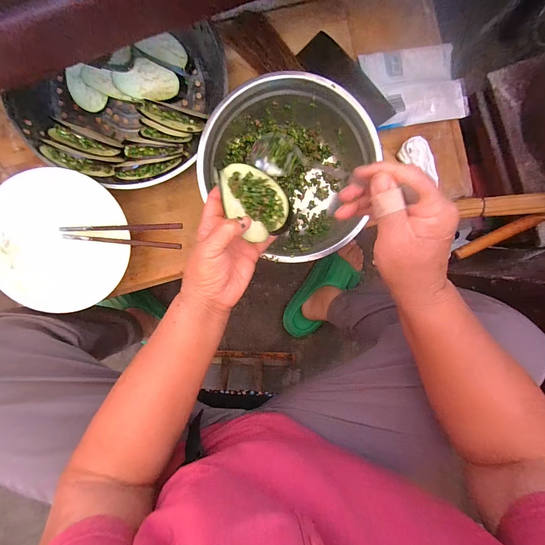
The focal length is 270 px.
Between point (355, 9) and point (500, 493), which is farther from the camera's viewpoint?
point (355, 9)

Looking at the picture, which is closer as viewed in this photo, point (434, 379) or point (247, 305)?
point (434, 379)

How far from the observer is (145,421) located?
260 millimetres

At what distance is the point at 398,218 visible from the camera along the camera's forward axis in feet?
0.738

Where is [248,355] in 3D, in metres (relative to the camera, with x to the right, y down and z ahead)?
(-0.064, 0.220, 0.726)

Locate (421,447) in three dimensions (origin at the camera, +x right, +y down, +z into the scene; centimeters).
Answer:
(17.8, 20.9, 32.7)

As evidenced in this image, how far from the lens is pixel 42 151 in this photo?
382 millimetres

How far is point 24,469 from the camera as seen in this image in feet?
1.047

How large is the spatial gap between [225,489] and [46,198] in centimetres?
41.5

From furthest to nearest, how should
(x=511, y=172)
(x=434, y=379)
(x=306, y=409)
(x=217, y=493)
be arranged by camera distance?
(x=511, y=172) → (x=306, y=409) → (x=434, y=379) → (x=217, y=493)

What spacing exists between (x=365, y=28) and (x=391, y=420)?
604 millimetres

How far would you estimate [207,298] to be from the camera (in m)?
0.293

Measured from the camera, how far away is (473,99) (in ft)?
1.855

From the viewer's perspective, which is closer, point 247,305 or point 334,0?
point 334,0

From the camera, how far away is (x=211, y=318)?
0.988ft

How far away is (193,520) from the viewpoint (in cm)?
19.8

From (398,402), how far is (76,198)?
513 millimetres

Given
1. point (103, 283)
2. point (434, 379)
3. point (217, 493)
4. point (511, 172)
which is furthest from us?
point (511, 172)

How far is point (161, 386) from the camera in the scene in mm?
272

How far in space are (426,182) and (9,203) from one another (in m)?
0.503

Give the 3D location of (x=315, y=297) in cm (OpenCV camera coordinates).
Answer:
(10.4, 5.9, 65.6)

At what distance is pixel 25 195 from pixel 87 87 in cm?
18.9

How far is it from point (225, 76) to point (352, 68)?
0.689 ft
